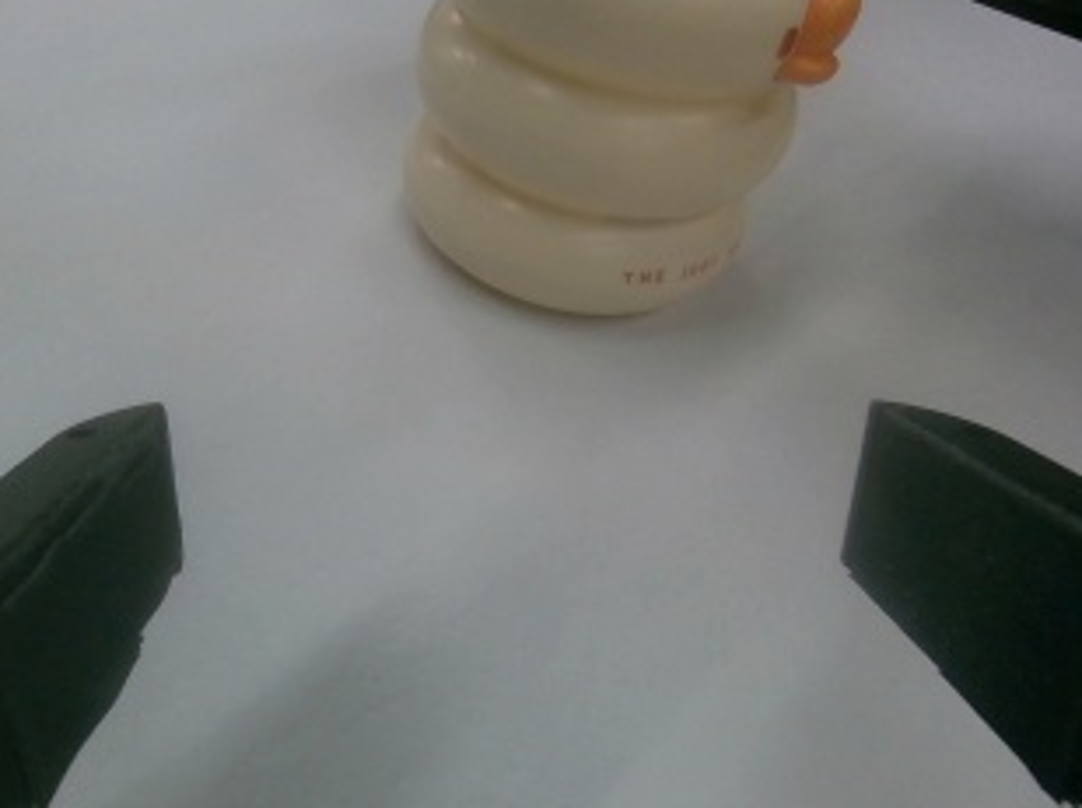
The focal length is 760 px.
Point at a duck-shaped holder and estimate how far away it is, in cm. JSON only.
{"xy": [611, 75], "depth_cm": 16.0}
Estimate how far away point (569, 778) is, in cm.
13.0
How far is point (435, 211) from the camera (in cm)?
20.9
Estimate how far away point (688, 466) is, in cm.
18.3
